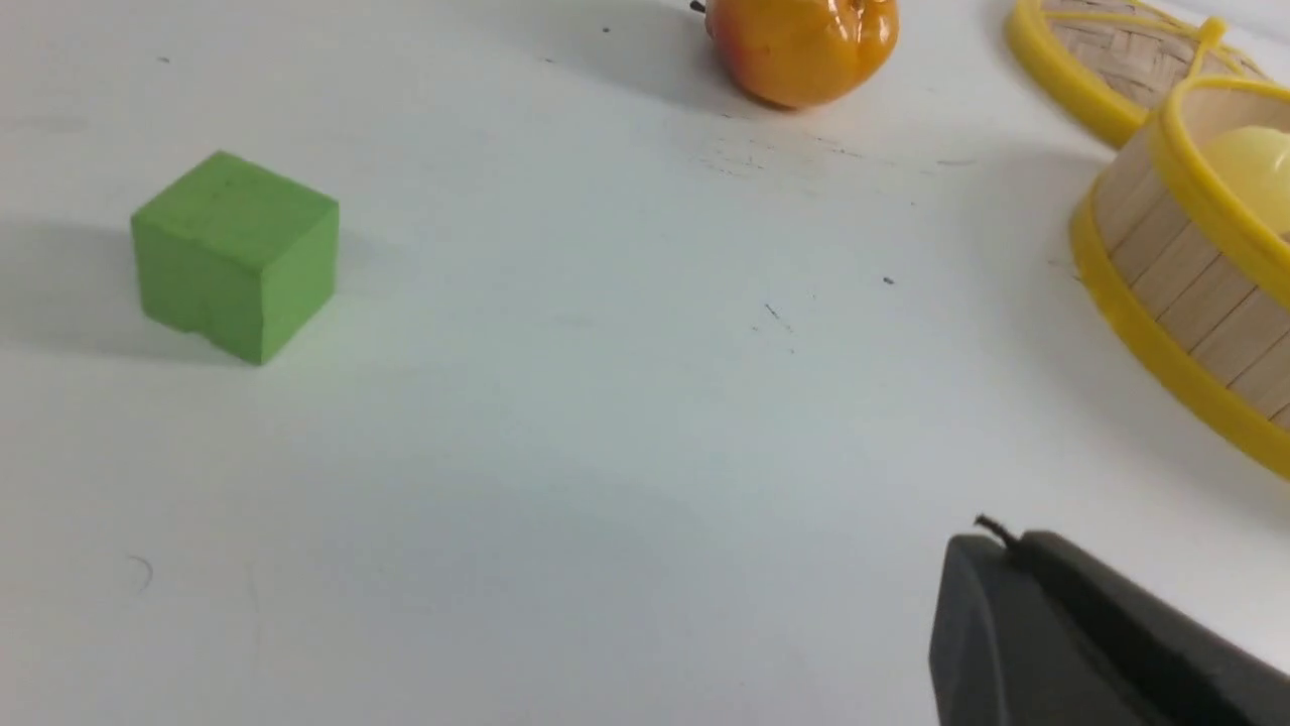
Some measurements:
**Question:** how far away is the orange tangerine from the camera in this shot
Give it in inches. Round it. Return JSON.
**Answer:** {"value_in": 15}

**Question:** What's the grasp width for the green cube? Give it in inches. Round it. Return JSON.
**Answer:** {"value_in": 2}

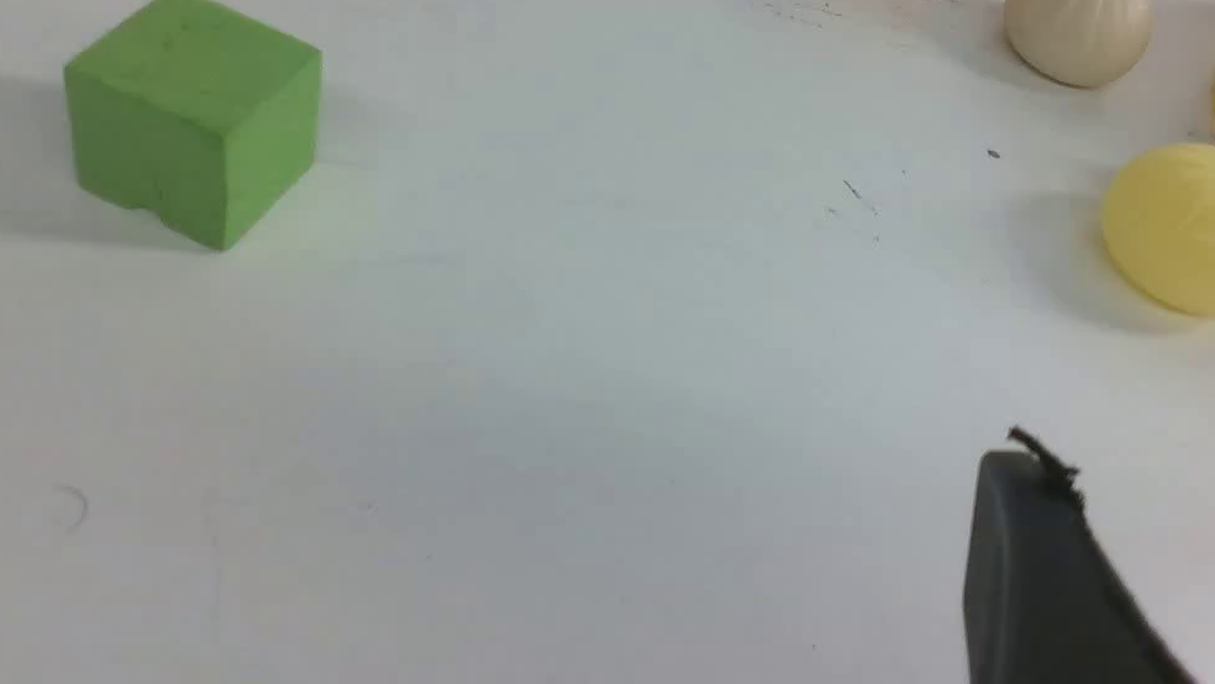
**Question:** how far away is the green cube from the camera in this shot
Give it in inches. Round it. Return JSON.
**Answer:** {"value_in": 9}

